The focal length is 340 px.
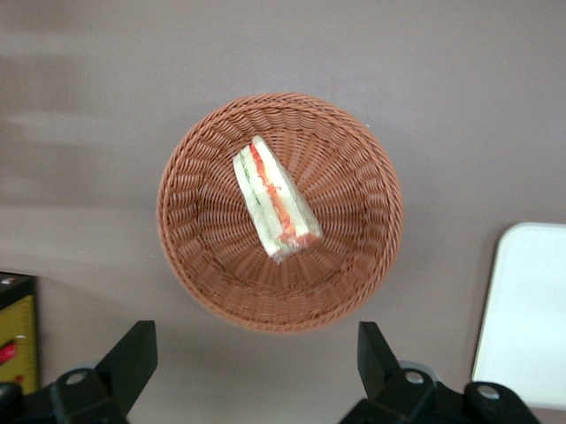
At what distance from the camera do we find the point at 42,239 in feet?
1.59

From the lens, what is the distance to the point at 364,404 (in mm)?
86

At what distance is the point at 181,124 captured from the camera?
17.45 inches

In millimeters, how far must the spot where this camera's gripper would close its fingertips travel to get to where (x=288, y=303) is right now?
303

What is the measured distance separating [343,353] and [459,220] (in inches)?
9.78

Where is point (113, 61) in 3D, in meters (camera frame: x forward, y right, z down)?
(0.431, -0.217, -0.197)

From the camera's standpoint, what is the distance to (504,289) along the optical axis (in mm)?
466

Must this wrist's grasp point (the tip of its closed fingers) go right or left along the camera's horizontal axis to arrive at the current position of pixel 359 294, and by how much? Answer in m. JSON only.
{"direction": "right", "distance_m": 0.103}

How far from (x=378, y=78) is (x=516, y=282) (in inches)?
13.05

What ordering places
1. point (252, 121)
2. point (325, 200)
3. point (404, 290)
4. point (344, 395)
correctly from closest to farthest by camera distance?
point (252, 121) < point (325, 200) < point (404, 290) < point (344, 395)

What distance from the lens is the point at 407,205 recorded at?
17.72 inches

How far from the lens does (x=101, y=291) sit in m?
0.50

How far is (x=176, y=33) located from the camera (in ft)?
1.38

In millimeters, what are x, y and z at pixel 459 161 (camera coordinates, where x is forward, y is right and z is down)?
(436, 222, -71)

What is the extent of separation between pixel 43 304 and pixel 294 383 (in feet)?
1.29

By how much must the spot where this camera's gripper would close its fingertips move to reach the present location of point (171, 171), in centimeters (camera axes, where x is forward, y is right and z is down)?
(23.7, -12.2, -10.5)

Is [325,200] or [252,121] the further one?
[325,200]

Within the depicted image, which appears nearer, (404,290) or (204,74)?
(204,74)

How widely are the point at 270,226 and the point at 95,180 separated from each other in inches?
10.90

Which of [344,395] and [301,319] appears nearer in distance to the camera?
[301,319]

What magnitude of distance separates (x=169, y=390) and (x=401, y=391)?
528mm

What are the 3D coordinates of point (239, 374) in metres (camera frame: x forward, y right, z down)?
(0.515, -0.070, 0.238)

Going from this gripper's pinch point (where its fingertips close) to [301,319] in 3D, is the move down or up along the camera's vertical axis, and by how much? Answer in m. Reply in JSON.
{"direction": "down", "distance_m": 0.080}

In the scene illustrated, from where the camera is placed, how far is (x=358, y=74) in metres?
0.42

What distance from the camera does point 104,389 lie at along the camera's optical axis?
105 mm

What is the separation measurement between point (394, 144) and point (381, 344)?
356mm

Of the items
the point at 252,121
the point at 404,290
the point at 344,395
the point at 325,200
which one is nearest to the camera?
the point at 252,121
